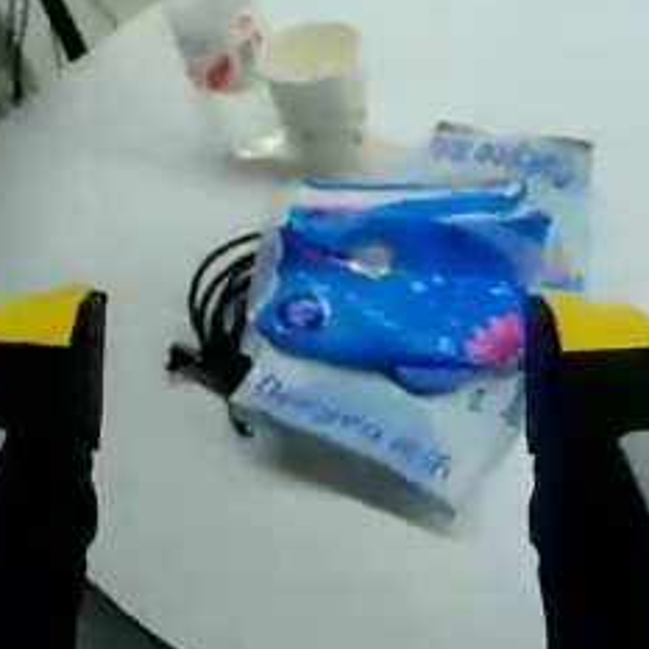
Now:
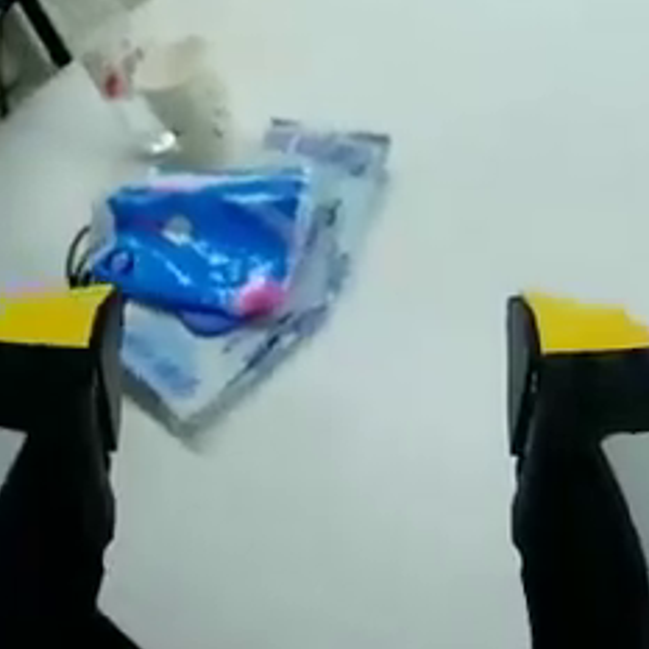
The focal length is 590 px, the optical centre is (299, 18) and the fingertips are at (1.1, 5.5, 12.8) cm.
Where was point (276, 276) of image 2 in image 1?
[517, 313]
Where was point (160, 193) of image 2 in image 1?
[344, 214]
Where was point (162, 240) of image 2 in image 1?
[355, 276]
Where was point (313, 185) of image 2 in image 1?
[524, 200]
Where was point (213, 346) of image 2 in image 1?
[448, 406]
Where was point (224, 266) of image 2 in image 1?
[444, 303]
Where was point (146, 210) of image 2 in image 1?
[328, 236]
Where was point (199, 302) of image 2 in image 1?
[420, 353]
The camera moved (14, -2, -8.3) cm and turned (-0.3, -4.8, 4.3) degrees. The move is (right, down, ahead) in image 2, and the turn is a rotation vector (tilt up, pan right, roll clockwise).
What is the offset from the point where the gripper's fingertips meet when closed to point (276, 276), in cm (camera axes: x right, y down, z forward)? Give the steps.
In image 1: (517, 313)
Lens distortion: too large to triangulate
Depth ~ 30.8 cm
Right of the camera ~ -1.3 cm
Down from the camera ~ 14.5 cm
Offset = (right, down, depth) - fingertips = (-1.3, 14.5, 30.8) - (1.1, 5.5, 12.8) = (-2.4, 9.0, 18.0) cm
Would the fingertips close on that exact spot? no
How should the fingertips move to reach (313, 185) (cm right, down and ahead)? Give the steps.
In image 1: (524, 200)
Lens distortion: noticeable, but triangulation still works here
With the camera's turn undone = (524, 200) rotated by (0.3, 4.8, -4.3) degrees = (596, 184)
Disparity in x = 596 - 313 = 283 px
Pixels from centre = 596 - 299 = 297 px
Depth = (focal length * move right - pixels from centre * move ahead) / disparity = (590 * 14 - 297 * (-8.3)) / 283 = (8260 - (-2465.1)) / 283 = 10725.1 / 283 = 37.9 cm
Right of the camera ~ 0.9 cm
Down from the camera ~ 11.0 cm
Offset = (right, down, depth) - fingertips = (0.9, 11.0, 37.9) - (1.1, 5.5, 12.8) = (-0.2, 5.5, 25.1) cm
Would the fingertips close on that exact spot? no
